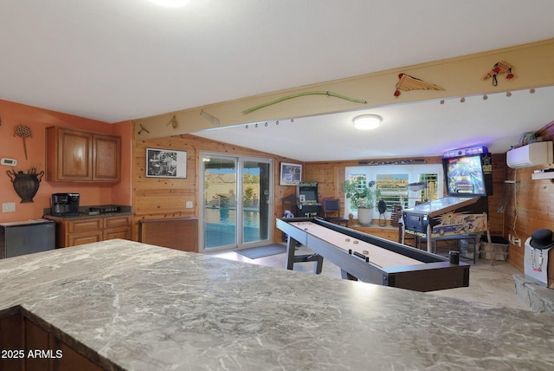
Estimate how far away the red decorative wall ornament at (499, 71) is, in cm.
192.0
